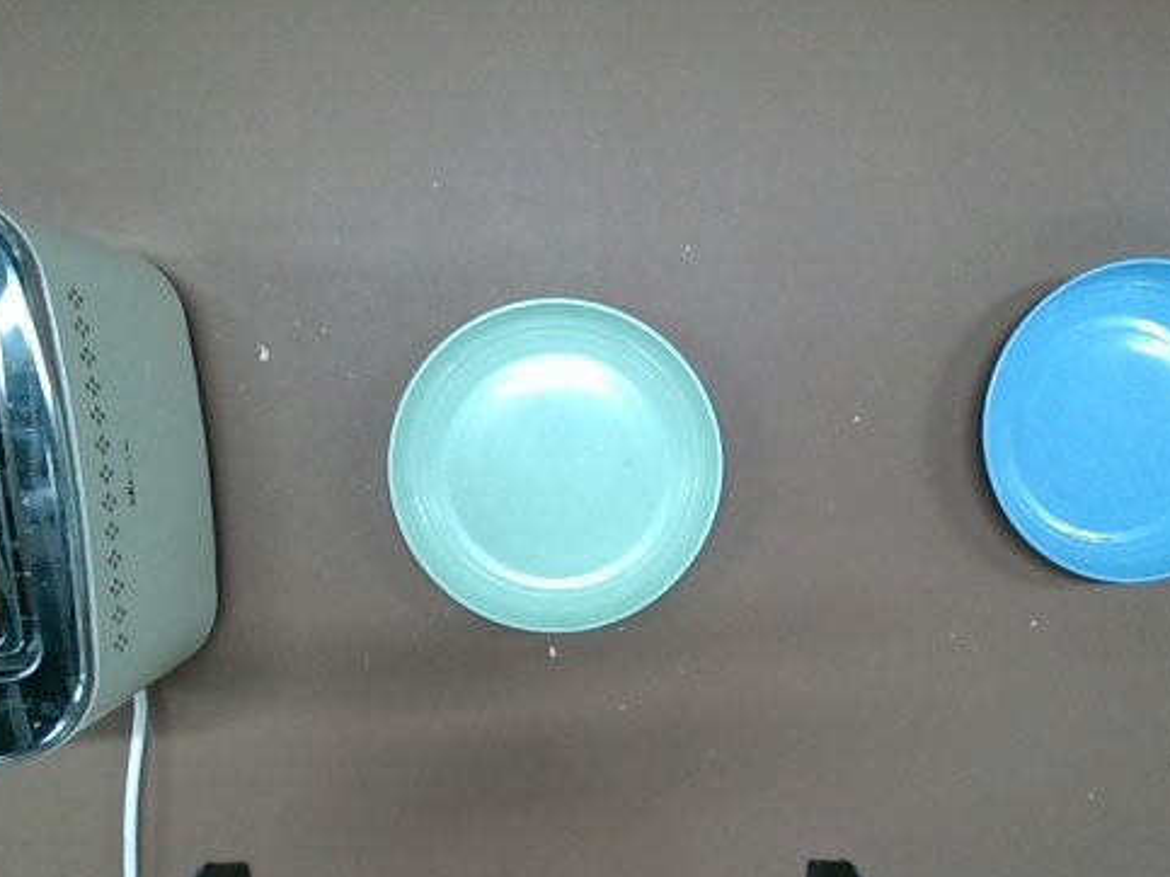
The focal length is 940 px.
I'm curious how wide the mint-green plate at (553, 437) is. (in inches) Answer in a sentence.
Edge to edge, the mint-green plate at (553, 437) spans 7.8 inches.
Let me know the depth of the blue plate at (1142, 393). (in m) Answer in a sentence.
Looking through the camera, the blue plate at (1142, 393) is about 0.586 metres away.
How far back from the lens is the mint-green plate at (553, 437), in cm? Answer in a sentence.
In camera coordinates, the mint-green plate at (553, 437) has a depth of 57.4 centimetres.
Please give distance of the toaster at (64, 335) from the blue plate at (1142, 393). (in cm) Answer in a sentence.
The real-world distance between the toaster at (64, 335) and the blue plate at (1142, 393) is approximately 60.2 centimetres.
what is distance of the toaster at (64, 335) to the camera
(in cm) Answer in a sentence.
The z-distance from the camera to the toaster at (64, 335) is 40.2 centimetres.
